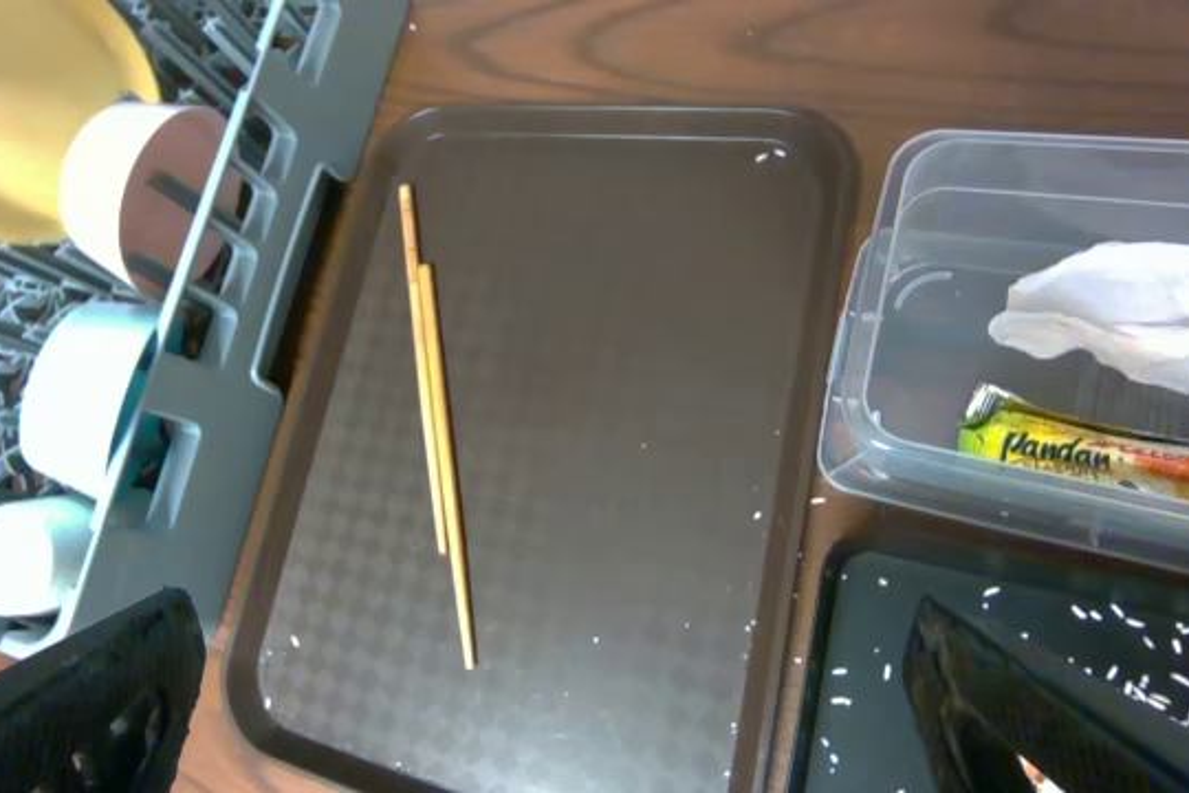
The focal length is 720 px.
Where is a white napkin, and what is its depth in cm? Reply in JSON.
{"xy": [1146, 305], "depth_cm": 29.7}
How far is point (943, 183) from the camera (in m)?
0.29
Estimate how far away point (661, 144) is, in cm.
42.5
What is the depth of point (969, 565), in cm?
32.2
